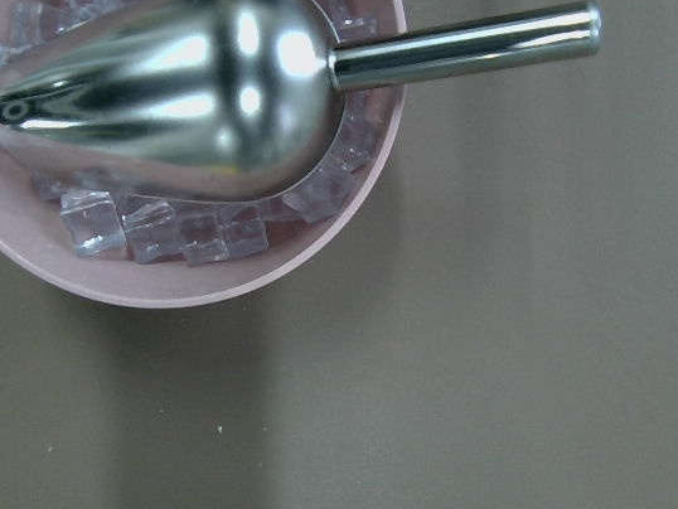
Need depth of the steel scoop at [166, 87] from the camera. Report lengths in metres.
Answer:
0.225
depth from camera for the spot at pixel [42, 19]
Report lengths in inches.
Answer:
10.6
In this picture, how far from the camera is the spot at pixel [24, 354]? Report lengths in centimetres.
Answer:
33.6
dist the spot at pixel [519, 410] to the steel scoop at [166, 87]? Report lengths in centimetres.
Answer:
25.0
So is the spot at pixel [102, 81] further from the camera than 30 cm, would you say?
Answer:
No.
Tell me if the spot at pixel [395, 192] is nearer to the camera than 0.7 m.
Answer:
Yes.
